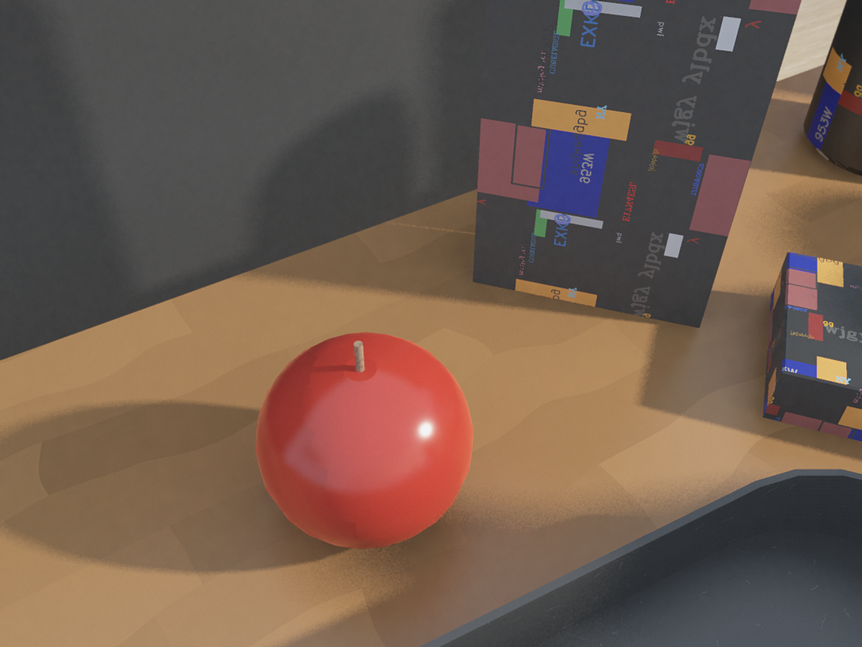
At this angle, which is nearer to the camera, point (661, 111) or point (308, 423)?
point (308, 423)

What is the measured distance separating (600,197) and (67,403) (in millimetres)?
217

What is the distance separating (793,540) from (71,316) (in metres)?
0.438

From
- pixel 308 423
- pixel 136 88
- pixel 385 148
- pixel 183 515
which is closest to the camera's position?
pixel 308 423

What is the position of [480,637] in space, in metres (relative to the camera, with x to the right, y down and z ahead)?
(0.013, 0.082, 0.215)

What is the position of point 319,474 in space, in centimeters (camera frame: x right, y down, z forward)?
(-3.1, 4.2, 22.6)

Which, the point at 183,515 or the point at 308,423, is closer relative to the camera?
the point at 308,423

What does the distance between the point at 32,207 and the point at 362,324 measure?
0.799 ft

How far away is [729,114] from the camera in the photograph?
27.8 cm

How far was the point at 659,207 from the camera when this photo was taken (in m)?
0.309

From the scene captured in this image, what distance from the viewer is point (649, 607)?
247 millimetres

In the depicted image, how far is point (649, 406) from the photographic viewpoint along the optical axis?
1.016ft

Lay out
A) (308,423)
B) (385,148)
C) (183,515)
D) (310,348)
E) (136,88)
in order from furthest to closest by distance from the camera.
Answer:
(385,148), (136,88), (183,515), (310,348), (308,423)

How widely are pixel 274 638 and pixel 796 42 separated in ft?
8.520

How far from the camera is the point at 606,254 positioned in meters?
0.330

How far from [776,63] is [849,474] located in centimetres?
13.0

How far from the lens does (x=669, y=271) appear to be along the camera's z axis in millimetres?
327

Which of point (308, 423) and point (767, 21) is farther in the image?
point (767, 21)

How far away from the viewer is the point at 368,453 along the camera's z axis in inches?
8.85

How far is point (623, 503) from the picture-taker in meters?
0.277

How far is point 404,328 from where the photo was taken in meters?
0.340

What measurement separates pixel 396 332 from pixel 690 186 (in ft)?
0.420

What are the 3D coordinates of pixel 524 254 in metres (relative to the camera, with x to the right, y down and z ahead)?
(0.039, -0.029, 0.343)
